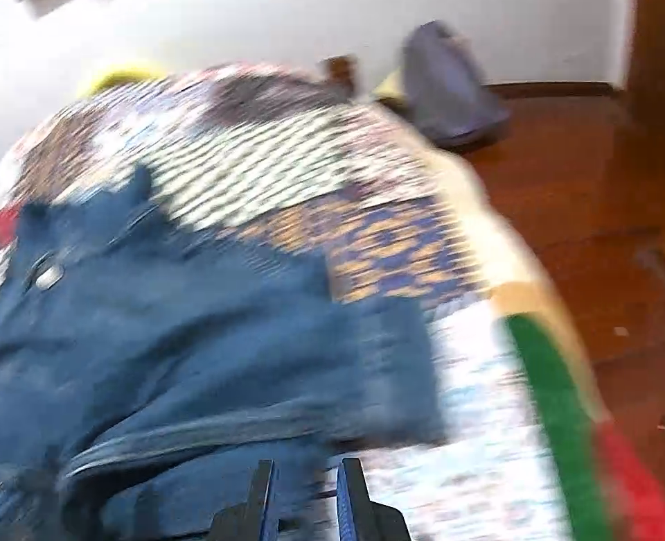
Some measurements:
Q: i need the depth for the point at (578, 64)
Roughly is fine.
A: approximately 1.60 meters
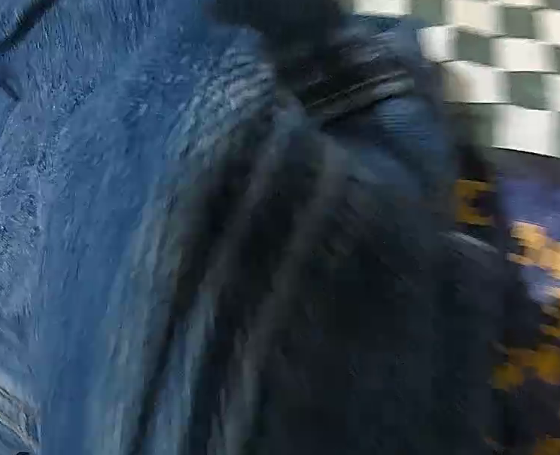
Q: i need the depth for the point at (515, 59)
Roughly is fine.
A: approximately 0.11 meters
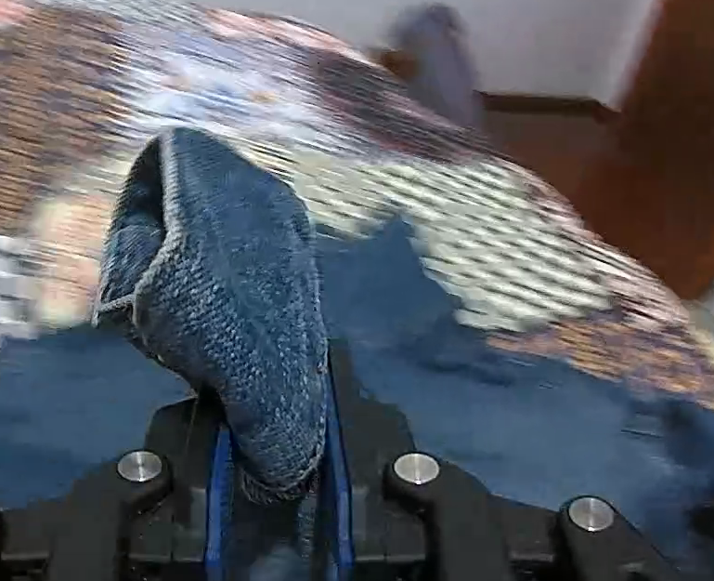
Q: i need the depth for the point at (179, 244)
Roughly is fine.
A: approximately 0.08 meters
